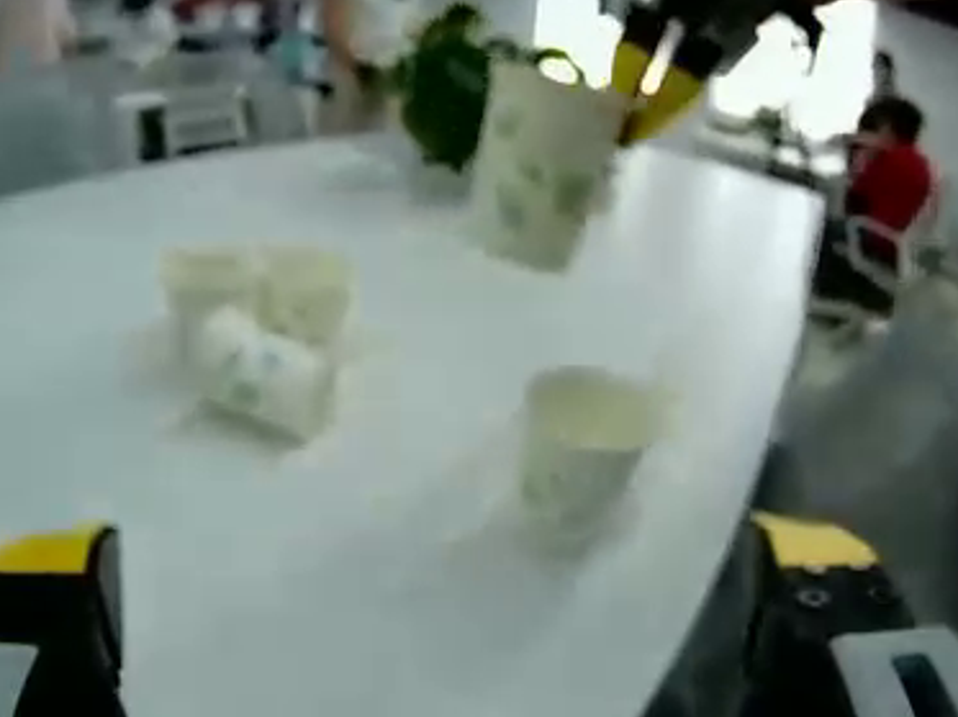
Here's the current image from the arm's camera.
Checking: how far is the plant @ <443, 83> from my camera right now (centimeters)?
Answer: I'd say 81 centimeters.
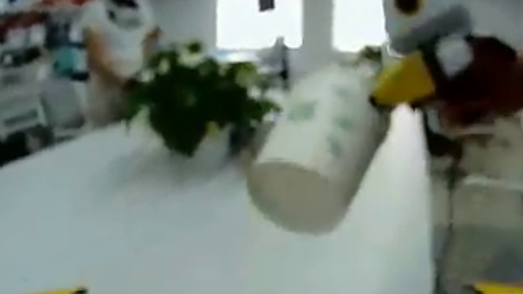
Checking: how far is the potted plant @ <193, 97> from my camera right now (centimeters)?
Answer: I'd say 76 centimeters.
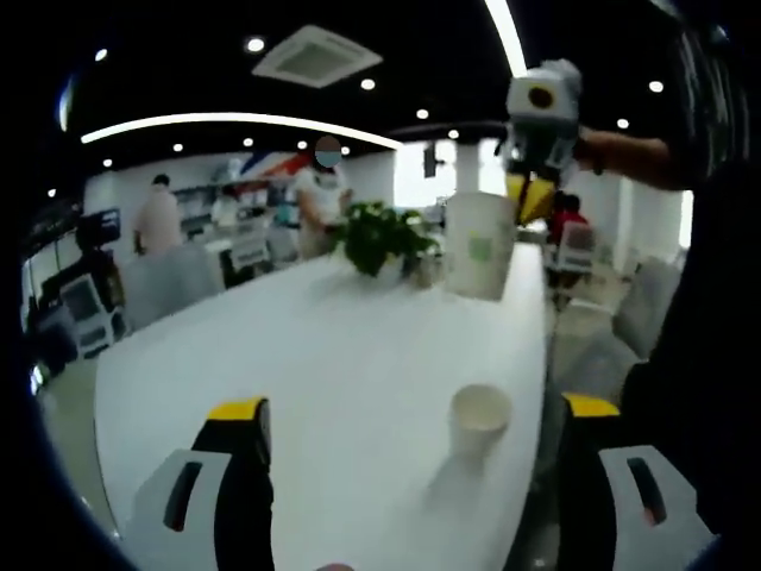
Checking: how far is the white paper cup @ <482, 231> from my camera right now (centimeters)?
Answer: I'd say 18 centimeters.
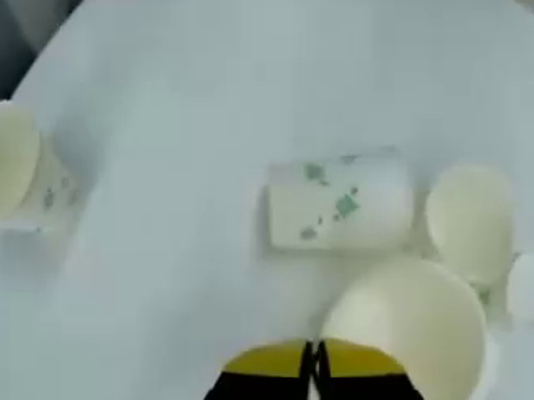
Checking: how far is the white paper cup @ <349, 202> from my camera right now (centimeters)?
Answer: I'd say 20 centimeters.
